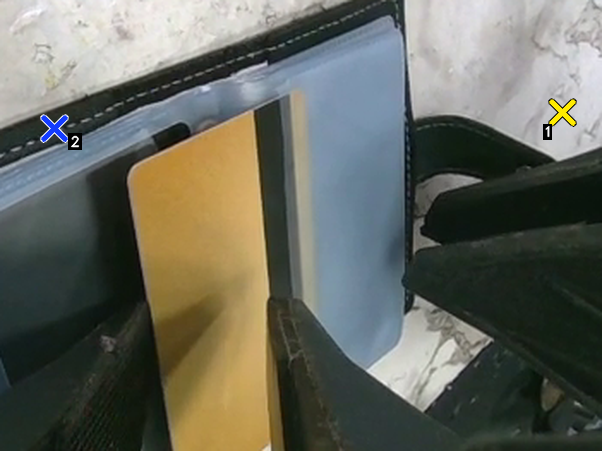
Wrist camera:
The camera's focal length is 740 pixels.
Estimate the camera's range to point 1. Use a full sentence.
From the viewpoint of this photo, point 1 is 32.4 centimetres away.
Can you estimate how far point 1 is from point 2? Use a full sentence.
Point 1 lies at a distance from point 2 of about 25.1 centimetres.
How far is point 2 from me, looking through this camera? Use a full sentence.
The z-distance from the camera to point 2 is 12.9 centimetres.
